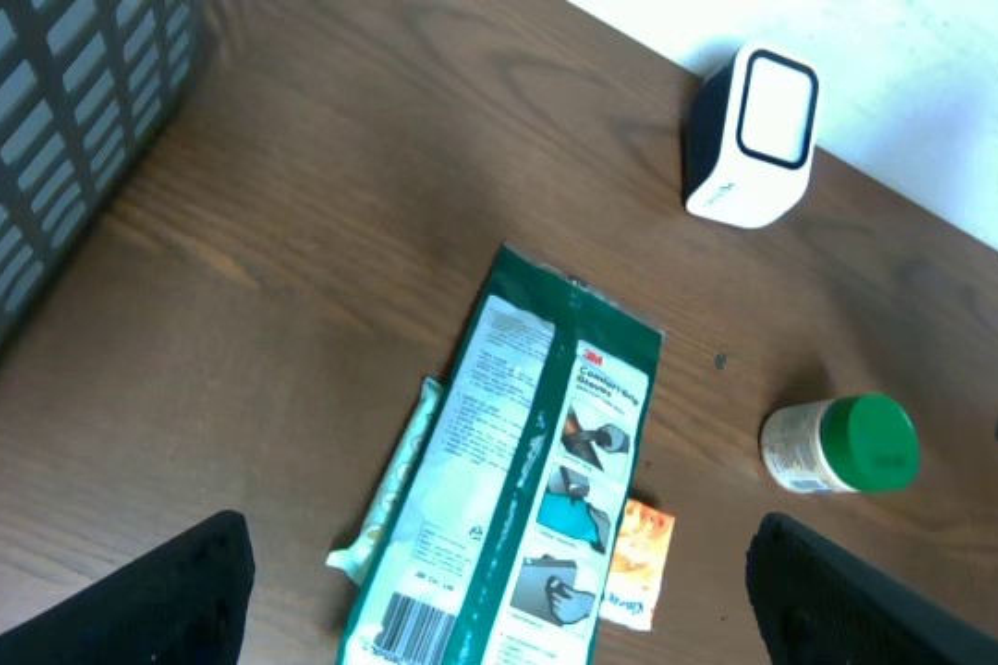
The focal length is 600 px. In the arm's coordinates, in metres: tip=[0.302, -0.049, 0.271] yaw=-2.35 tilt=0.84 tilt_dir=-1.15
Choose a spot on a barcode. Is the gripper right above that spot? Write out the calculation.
Barcode: at (414, 625)
Where the gripper would land: (310, 528)
Error right in the image ≈ 0.051 m
Error up in the image ≈ -0.048 m
Image right, in the arm's axes = (cos(yaw), sin(yaw)) = (cos(-2.35), sin(-2.35)) = (-0.703, -0.711)
Image up, in the arm's axes = (-sin(yaw), cos(yaw)) = (0.711, -0.703)
Move = error right × image right + error up × image up = 0.051 × (-0.703, -0.711) + (-0.048) × (0.711, -0.703) = (-0.070, -0.003) m
New position = tip + move = (0.302, -0.049) + (-0.070, -0.003) = (0.232, -0.052) m
Length of the move = √((-0.070)² + (-0.003)²) = 0.070 m
Lined up (within 0.02 m)? 0.070 ≥ 0.02, so no
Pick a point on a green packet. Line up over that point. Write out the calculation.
Green packet: at (485, 580)
Where the gripper would land: (310, 528)
Error right in the image ≈ 0.090 m
Error up in the image ≈ -0.027 m
Image right, in the arm's axes = (cos(yaw), sin(yaw)) = (cos(-2.35), sin(-2.35)) = (-0.703, -0.711)
Image up, in the arm's axes = (-sin(yaw), cos(yaw)) = (0.711, -0.703)
Move = error right × image right + error up × image up = 0.090 × (-0.703, -0.711) + (-0.027) × (0.711, -0.703) = (-0.082, -0.045) m
New position = tip + move = (0.302, -0.049) + (-0.082, -0.045) = (0.220, -0.094) m
Length of the move = √((-0.082)² + (-0.045)²) = 0.094 m
Lined up before moving (within 0.02 m)? 0.094 ≥ 0.02, so no
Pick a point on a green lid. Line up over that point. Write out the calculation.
Green lid: at (867, 427)
Where the gripper would land: (310, 528)
Error right in the image ≈ 0.347 m
Error up in the image ≈ 0.067 m
Image right, in the arm's axes = (cos(yaw), sin(yaw)) = (cos(-2.35), sin(-2.35)) = (-0.703, -0.711)
Image up, in the arm's axes = (-sin(yaw), cos(yaw)) = (0.711, -0.703)
Move = error right × image right + error up × image up = 0.347 × (-0.703, -0.711) + 0.067 × (0.711, -0.703) = (-0.196, -0.294) m
New position = tip + move = (0.302, -0.049) + (-0.196, -0.294) = (0.106, -0.343) m
Length of the move = √((-0.196)² + (-0.294)²) = 0.353 m
Lined up before moving (within 0.02 m)? 0.353 ≥ 0.02, so no
